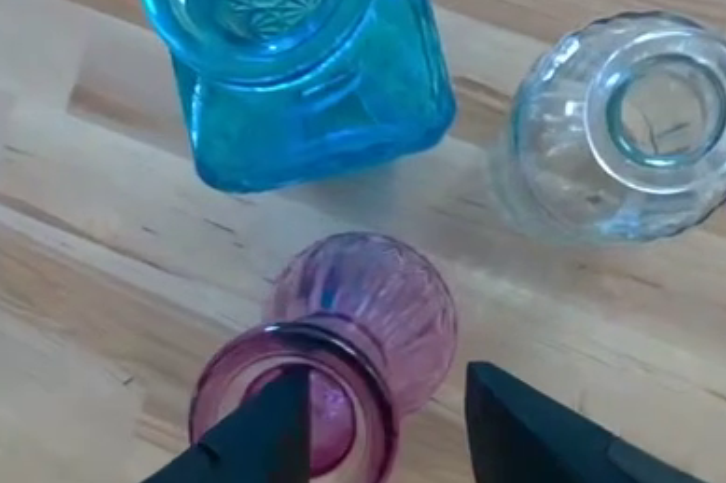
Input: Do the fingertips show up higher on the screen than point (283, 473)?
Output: yes
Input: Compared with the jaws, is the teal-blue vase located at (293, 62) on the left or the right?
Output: left
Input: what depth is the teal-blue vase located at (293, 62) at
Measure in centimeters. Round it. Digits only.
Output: 11
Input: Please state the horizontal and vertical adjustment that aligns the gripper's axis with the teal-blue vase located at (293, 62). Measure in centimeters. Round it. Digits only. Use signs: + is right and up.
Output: [-2, 5]
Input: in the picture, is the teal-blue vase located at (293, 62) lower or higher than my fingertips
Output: higher
